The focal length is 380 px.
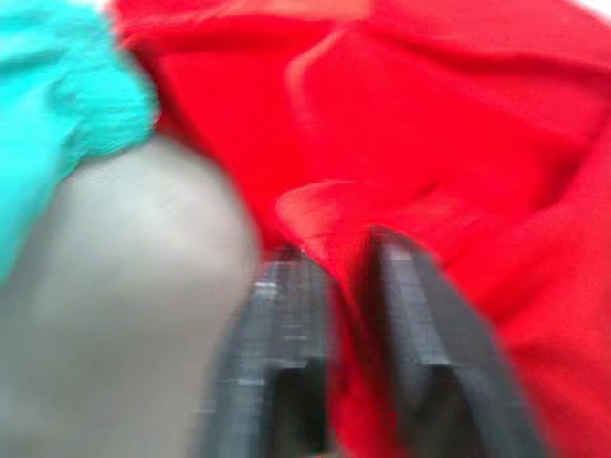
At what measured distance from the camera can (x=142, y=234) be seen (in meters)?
0.104

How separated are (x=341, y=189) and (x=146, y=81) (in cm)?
7.3

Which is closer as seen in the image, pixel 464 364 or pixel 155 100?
pixel 464 364

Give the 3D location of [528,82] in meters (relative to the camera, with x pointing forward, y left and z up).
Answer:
(0.143, -0.086, 0.056)

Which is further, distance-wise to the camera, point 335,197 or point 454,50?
point 454,50

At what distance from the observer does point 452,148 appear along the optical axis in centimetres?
12.7

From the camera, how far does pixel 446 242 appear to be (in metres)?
0.102

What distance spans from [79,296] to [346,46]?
0.116m

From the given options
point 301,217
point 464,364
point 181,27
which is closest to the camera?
point 464,364

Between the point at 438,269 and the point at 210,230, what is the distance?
0.063m

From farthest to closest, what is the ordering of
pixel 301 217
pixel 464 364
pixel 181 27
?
pixel 181 27
pixel 301 217
pixel 464 364

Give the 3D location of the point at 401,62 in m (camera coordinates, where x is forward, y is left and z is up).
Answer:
(0.138, -0.035, 0.062)

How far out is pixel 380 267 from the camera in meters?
0.072

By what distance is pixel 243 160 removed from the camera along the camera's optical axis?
11.4 centimetres

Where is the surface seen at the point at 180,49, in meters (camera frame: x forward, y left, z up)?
(0.122, 0.041, 0.059)

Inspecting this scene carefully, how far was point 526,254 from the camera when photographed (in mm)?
94

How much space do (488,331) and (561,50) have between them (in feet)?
0.459

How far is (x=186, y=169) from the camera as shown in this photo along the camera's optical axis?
0.115 meters

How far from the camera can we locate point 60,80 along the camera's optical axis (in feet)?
0.356

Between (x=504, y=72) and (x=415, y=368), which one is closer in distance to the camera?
(x=415, y=368)

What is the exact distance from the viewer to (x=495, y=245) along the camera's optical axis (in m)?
0.099
